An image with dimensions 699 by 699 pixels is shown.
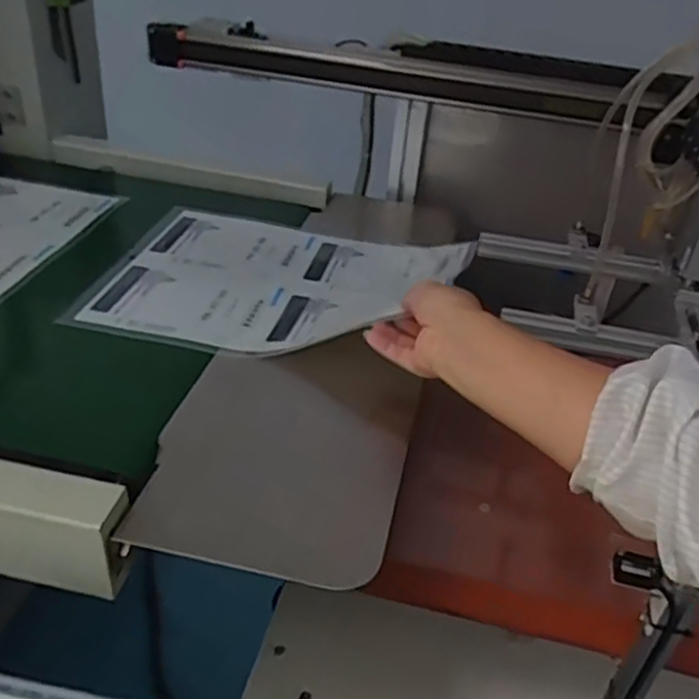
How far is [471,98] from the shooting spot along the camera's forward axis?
2.984 feet

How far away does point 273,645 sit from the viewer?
74.3 cm

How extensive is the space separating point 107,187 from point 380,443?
67.6 cm

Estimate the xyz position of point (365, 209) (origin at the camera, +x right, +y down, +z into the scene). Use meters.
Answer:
(0.023, -0.202, 1.017)

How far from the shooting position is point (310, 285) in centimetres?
78.6

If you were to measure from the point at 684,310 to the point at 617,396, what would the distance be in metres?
0.283

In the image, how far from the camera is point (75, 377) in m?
1.419

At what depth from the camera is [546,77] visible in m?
0.878

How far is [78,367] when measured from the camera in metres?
1.415

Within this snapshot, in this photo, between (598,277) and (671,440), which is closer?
(671,440)

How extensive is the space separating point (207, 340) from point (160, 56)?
0.513 m

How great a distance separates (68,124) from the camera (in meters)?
1.082

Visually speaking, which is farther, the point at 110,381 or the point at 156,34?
the point at 110,381

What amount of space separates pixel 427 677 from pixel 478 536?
19.0 cm

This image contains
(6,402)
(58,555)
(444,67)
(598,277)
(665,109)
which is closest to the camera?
(58,555)

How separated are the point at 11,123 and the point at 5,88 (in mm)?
49

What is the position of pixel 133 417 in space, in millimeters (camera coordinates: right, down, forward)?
(-454, 143, 1482)

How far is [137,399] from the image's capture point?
1.473 metres

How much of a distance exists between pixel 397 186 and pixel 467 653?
2.190ft

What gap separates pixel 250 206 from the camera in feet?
3.303

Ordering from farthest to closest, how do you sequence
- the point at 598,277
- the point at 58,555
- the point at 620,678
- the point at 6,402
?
the point at 6,402
the point at 598,277
the point at 620,678
the point at 58,555

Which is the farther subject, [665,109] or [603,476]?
[665,109]

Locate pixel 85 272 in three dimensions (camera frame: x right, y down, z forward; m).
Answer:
(-0.508, -0.147, 1.360)
